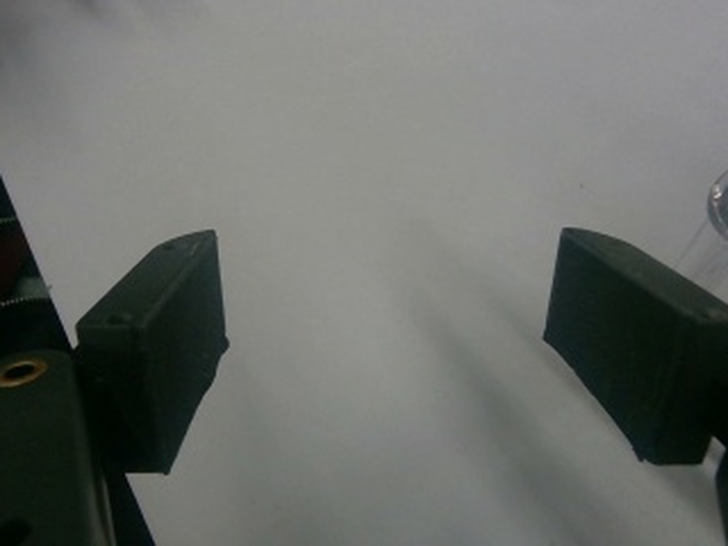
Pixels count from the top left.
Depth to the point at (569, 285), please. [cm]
Depth: 9.9 cm.
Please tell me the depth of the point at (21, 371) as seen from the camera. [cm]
Its depth is about 6.9 cm.
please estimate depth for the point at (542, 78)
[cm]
The point at (542, 78) sits about 19.7 cm away.
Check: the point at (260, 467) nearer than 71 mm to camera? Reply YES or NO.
NO
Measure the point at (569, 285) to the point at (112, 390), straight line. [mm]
That's roughly 84 mm.
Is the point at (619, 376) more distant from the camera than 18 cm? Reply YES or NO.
NO
